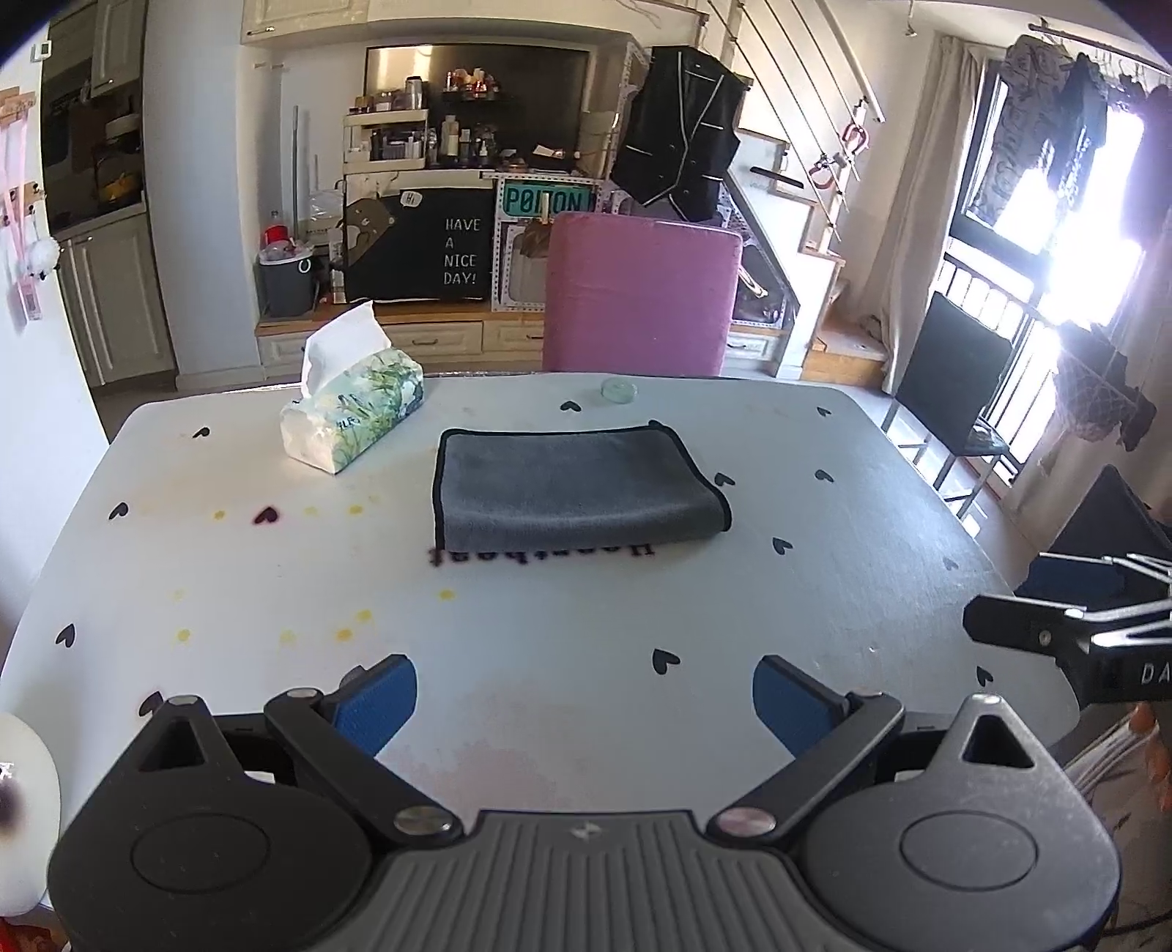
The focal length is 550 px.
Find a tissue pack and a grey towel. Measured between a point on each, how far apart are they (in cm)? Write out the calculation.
Tissue pack: pixel (351, 409), depth ≈ 54.0 cm
Grey towel: pixel (572, 486), depth ≈ 56.9 cm
Difference in the image plane ≈ 25.2 cm
Depth difference = 56.9 − 54.0 = 2.9 cm
Straight-line distance = √(difference in the image plane² + depth difference²) = √(25.2² + 2.9²) = 25.4 cm
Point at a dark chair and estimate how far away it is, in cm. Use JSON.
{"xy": [952, 387], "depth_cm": 152.2}
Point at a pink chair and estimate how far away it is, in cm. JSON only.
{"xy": [641, 292], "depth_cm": 187.0}
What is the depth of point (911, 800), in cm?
5.8
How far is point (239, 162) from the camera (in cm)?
136.1
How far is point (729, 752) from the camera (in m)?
0.387
